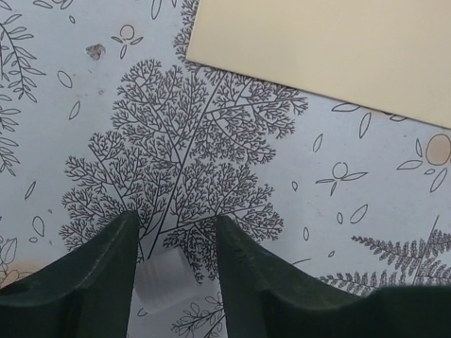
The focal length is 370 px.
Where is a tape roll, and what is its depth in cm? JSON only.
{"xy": [164, 281], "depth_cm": 15.7}
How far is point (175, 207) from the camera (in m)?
0.15
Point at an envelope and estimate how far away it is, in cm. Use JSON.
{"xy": [377, 26], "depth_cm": 13.9}
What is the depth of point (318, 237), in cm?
15.5
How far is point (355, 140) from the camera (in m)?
0.15
